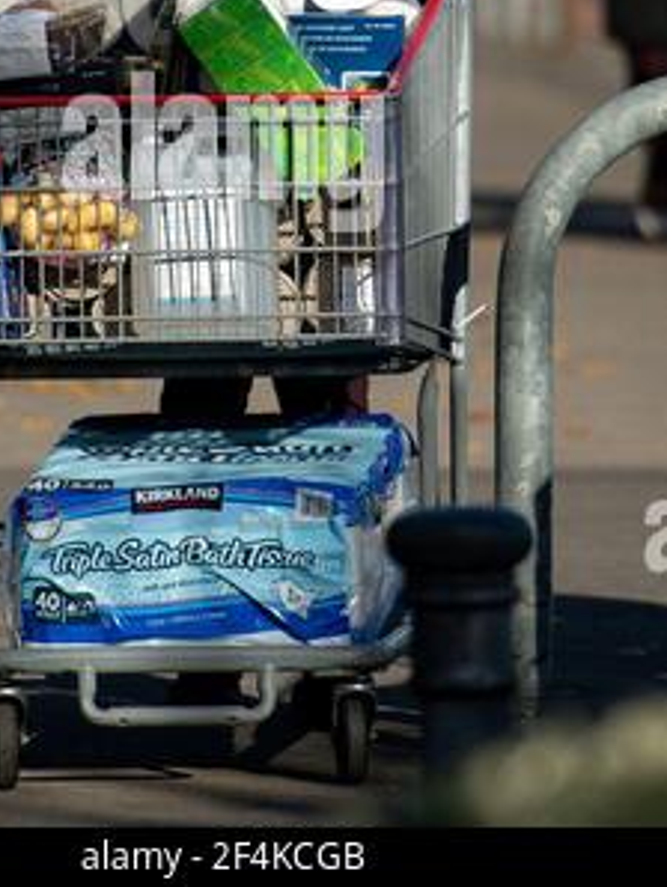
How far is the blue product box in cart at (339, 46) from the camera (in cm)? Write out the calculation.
Edge pixels: (291, 32), (405, 36)
Physical span ≈ 17.0 cm
Span in the image = √((405 − 291)² + (36 − 32)²) = 114 px
Focal length ≈ 8590 px
Distance from the camera = focal length × physical span / span in the image = 8590 × 17.0 / 114 = 1281.0 cm
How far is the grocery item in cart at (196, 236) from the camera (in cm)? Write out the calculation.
Edge pixels: (206, 157), (206, 340)
Physical span ≈ 27.1 cm
Span in the image = 340 − 157 = 183 px
Distance from the camera = focal length × physical span / span in the image = 8590 × 27.1 / 183 = 1272.1 cm
